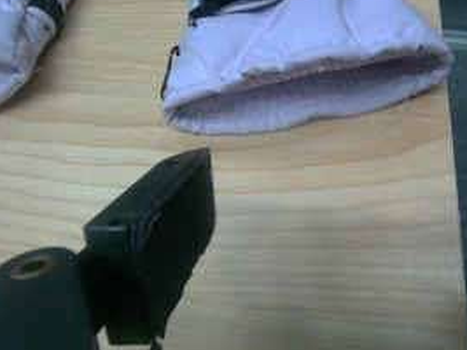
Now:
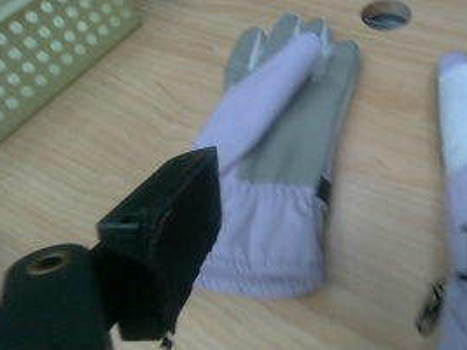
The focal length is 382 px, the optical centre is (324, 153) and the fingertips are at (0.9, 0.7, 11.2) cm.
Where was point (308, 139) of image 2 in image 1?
out of view
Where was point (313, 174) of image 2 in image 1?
out of view
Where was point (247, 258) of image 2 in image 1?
out of view
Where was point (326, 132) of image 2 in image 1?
out of view
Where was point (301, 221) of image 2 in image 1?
out of view
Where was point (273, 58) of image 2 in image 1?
out of view
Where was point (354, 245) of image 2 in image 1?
[92, 56]
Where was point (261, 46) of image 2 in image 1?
out of view
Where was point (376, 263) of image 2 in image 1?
[119, 63]
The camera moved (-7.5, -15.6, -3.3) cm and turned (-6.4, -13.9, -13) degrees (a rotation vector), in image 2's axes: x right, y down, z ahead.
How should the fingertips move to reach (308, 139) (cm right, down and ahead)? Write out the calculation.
In image 1: out of view, so can't triangulate
Depth by eye ≈ 27.0 cm
Right of the camera = (x - centre x) · depth / focal length = (308 - 324) · 27.0 / 382 = -1.1 cm
Down from the camera = (y - centre y) · depth / focal length = (139 - 153) · 27.0 / 382 = -1.0 cm
Offset = (right, down, depth) - fingertips = (-1.1, -1.0, 27.0) - (0.9, 0.7, 11.2) = (-2.0, -1.7, 15.8) cm
Would the fingertips close on that exact spot? no
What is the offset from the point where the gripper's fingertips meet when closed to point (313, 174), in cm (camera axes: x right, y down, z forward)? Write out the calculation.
In image 1: out of view, so can't triangulate
Depth by eye ≈ 25.2 cm
Right of the camera = (x - centre x) · depth / focal length = (313 - 324) · 25.2 / 382 = -0.7 cm
Down from the camera = (y - centre y) · depth / focal length = (174 - 153) · 25.2 / 382 = 1.4 cm
Offset = (right, down, depth) - fingertips = (-0.7, 1.4, 25.2) - (0.9, 0.7, 11.2) = (-1.6, 0.7, 14.0) cm
Would the fingertips close on that exact spot? no
